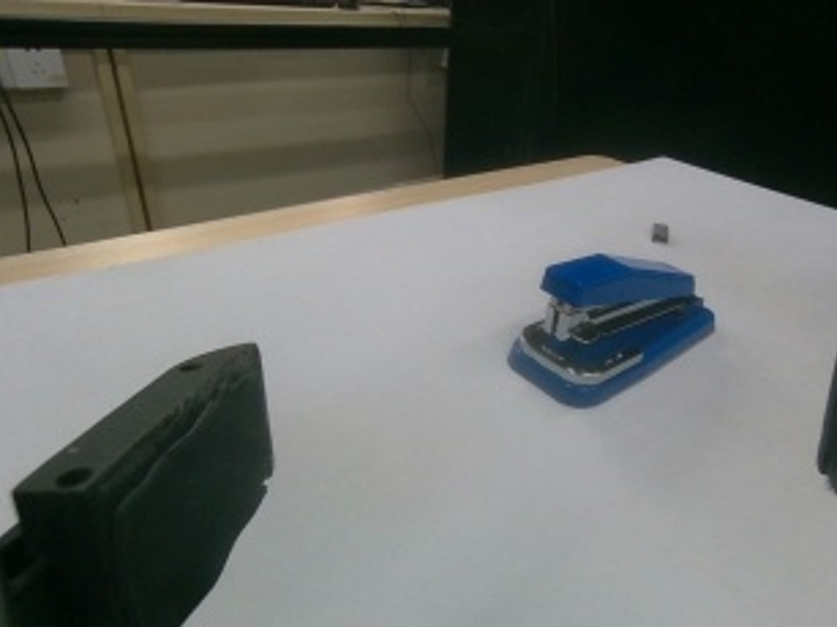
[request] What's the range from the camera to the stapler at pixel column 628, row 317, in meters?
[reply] 0.316 meters
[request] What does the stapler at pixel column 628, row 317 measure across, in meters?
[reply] 0.071 meters
